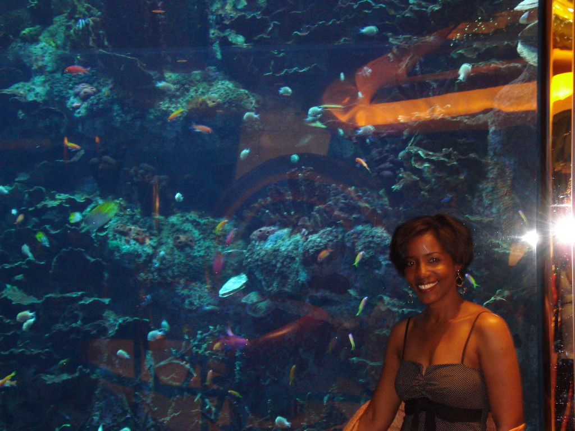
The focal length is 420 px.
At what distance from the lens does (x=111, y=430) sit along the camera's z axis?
4.02 m

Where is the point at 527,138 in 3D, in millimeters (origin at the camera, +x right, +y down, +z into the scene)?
(2021, -650, 3545)

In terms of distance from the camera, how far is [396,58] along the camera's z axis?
12.4 feet

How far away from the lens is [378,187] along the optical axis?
3.79 m

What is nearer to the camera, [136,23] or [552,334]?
[552,334]

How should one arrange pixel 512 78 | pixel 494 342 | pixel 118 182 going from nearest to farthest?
pixel 494 342
pixel 512 78
pixel 118 182

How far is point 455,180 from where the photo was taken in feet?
12.0

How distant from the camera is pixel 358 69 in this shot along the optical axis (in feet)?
12.8

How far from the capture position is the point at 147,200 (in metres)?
4.29

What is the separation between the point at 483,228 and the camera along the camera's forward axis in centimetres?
354

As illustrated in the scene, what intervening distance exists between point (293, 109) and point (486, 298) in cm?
240

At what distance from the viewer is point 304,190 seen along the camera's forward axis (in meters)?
3.89

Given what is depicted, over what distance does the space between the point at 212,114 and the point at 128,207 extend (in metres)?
1.28

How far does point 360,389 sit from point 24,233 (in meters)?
3.78

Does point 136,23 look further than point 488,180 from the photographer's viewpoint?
Yes

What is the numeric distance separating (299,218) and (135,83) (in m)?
2.26

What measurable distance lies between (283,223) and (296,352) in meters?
1.17

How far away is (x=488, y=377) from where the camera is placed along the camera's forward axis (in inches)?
53.1

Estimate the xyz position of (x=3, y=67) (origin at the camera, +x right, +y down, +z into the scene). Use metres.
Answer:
(-3.21, -1.67, 4.76)

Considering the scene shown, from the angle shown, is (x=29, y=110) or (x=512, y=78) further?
(x=29, y=110)

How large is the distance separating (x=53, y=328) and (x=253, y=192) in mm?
2444

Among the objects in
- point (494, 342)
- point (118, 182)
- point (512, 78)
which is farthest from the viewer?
point (118, 182)

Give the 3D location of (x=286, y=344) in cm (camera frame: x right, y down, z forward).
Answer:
(-1, 116, 378)
